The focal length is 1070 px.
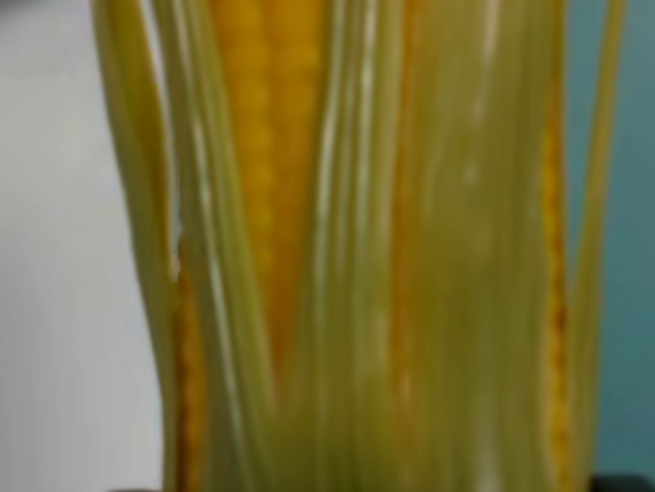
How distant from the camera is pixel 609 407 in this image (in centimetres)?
29.9

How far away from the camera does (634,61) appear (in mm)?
312

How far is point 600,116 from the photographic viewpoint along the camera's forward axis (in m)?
0.310

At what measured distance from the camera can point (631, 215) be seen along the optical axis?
0.306m

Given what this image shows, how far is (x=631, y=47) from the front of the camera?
0.312 m

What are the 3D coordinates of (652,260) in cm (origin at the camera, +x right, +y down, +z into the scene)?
(9.0, 0.4, 30.4)

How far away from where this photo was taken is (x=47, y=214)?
0.966 ft

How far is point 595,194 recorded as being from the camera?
307 millimetres

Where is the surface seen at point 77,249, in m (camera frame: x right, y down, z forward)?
(-0.069, 0.001, 0.294)

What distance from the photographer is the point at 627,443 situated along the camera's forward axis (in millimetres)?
298

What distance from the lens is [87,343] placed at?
29.2 centimetres

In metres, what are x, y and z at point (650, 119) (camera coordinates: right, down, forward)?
(0.091, -0.035, 0.310)
